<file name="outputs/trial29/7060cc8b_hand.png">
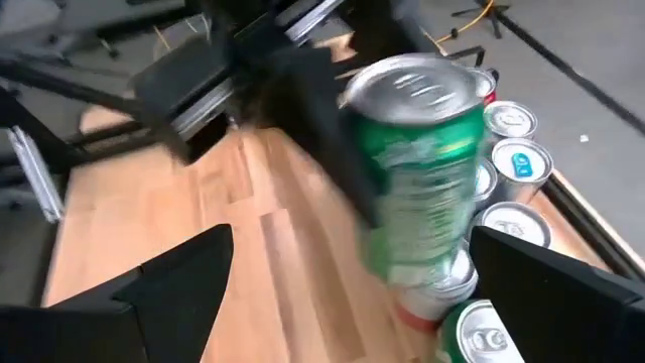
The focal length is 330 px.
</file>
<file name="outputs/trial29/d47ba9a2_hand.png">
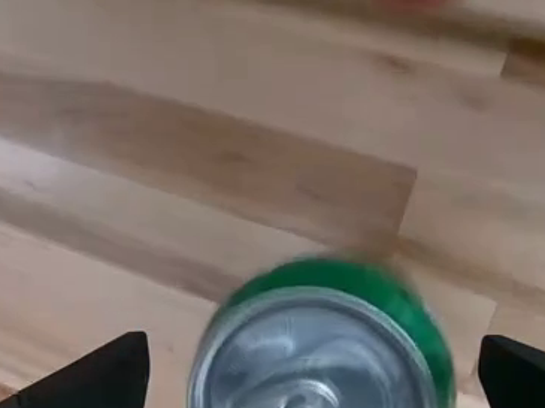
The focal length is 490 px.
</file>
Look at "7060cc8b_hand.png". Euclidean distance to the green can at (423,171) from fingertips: 4.4 centimetres
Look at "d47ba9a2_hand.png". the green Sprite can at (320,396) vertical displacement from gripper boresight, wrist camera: down 0.8 centimetres
